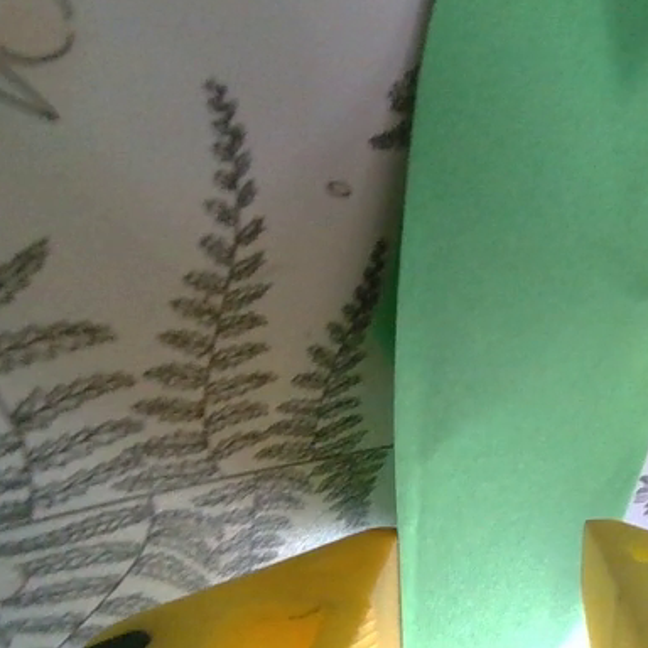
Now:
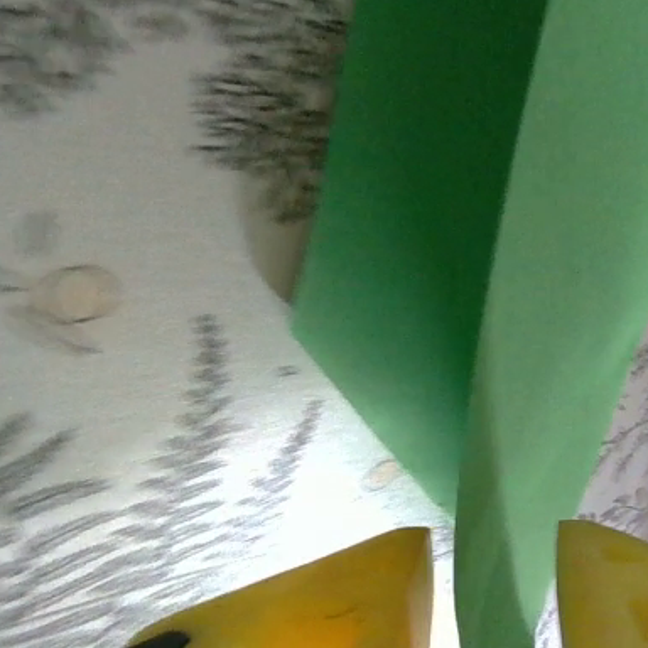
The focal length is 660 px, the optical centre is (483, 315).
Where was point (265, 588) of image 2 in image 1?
on the gripper
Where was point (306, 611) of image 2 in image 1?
on the gripper
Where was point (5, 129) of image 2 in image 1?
out of view
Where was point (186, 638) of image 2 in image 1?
on the gripper
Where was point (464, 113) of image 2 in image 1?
out of view
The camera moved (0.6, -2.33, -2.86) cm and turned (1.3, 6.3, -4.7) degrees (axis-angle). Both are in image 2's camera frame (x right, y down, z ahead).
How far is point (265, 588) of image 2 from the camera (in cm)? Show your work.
Match in image 1: it moves with the camera, so can't triangulate
Estimated depth ≈ 7.3 cm
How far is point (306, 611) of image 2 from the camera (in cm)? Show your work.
Match in image 1: it moves with the camera, so can't triangulate
Estimated depth ≈ 7.1 cm
